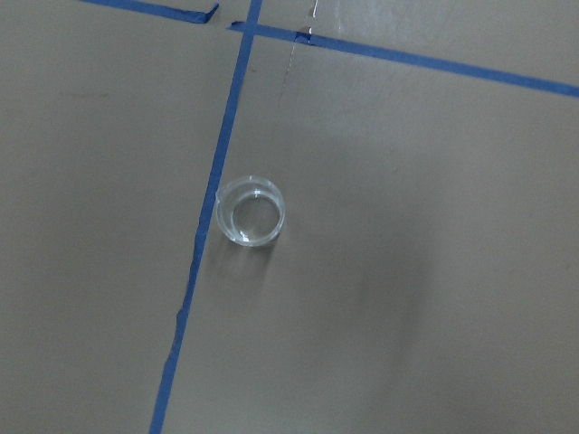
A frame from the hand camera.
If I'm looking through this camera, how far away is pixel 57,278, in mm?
About 356 mm from the camera.
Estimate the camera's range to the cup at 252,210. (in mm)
About 359 mm from the camera.
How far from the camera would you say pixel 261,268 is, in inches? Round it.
The camera is 14 in from pixel 261,268.
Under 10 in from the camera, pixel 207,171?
no
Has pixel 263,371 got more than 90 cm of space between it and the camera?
no
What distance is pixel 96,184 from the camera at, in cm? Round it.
I'd say 36 cm.
